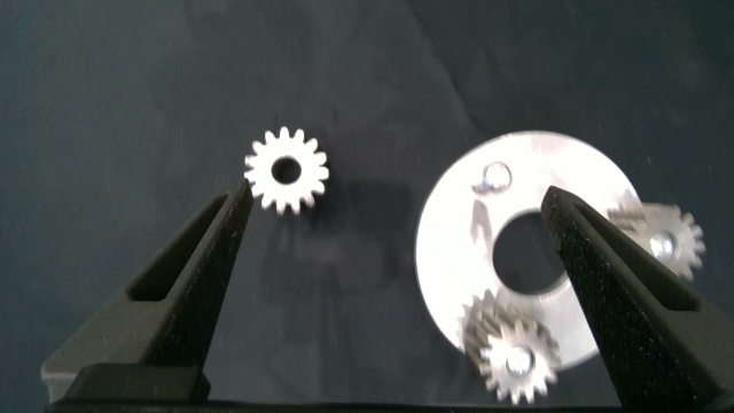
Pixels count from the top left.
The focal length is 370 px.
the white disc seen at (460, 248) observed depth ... 8 inches
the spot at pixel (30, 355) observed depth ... 8 inches
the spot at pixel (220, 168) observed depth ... 8 inches
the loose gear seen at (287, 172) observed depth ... 8 inches
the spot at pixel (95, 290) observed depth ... 8 inches
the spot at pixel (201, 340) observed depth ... 3 inches
